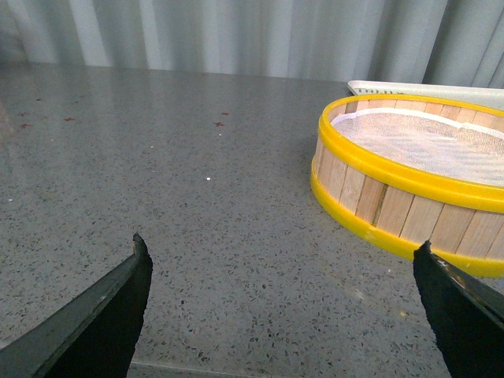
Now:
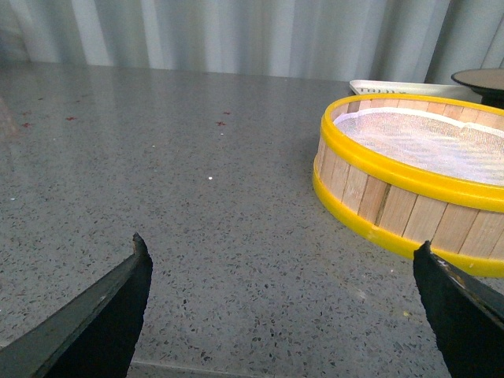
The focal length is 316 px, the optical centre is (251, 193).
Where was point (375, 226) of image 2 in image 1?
[372, 226]
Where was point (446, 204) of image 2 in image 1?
[443, 204]
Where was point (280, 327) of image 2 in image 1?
[278, 328]
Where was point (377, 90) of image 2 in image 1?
[375, 91]
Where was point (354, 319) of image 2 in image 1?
[351, 319]
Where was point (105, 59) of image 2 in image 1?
[104, 60]
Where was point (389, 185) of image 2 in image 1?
[386, 185]
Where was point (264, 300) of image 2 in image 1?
[261, 300]
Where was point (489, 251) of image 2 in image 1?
[486, 251]
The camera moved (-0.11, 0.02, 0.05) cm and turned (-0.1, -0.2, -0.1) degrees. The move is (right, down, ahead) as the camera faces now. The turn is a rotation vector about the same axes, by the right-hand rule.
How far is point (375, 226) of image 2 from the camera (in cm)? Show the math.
In image 1: (372, 226)
Lens distortion: small
With the camera's turn undone = (372, 226) rotated by (0.1, 0.2, 0.1) degrees = (373, 226)
Disparity in x = 373 − 375 = -2 px, too small to triangulate
Depth by eye ≈ 23.7 cm
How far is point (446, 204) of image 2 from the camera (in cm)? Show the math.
In image 1: (443, 204)
Lens distortion: small
With the camera's turn undone = (443, 204) rotated by (0.1, 0.2, 0.1) degrees = (444, 204)
Disparity in x = 444 − 446 = -2 px, too small to triangulate
Depth by eye ≈ 20.1 cm
